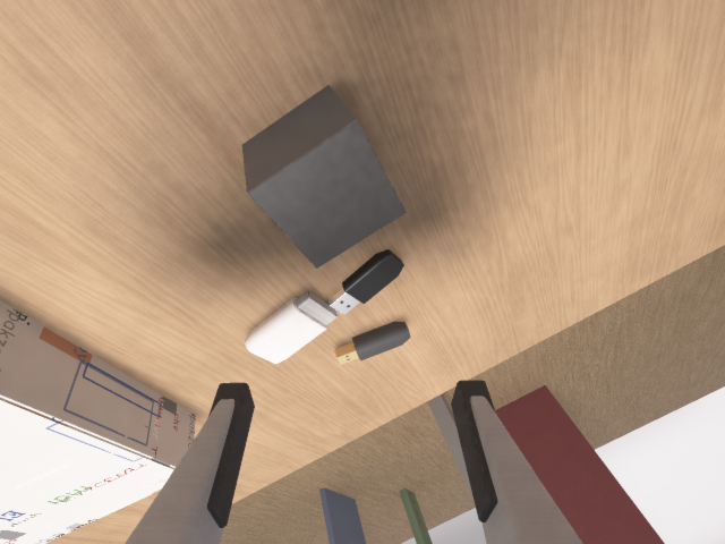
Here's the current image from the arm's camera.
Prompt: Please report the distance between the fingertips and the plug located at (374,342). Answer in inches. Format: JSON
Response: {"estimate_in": 3.7}

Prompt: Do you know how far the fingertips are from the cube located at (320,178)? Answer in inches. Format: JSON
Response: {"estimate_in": 2.6}

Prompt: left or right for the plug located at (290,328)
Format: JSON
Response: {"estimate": "left"}

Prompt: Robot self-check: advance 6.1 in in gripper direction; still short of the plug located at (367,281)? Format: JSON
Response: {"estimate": false}

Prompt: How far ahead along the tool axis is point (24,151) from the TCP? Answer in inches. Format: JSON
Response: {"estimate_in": 1.8}

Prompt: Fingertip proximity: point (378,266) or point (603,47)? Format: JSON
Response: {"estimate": "point (378,266)"}

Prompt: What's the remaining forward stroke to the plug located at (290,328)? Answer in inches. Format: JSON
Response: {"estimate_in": 2.3}

